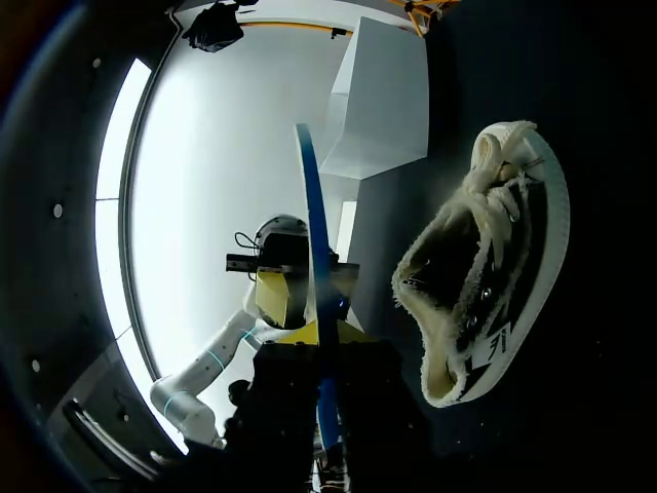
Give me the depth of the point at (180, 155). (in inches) 49 inches.
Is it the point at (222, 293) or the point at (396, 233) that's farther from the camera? The point at (222, 293).
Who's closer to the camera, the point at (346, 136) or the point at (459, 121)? The point at (459, 121).
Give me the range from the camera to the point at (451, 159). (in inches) 10 inches.
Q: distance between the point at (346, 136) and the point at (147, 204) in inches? 71 inches.
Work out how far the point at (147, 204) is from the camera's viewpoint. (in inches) 50 inches.
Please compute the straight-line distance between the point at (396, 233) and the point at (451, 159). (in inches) 7 inches.
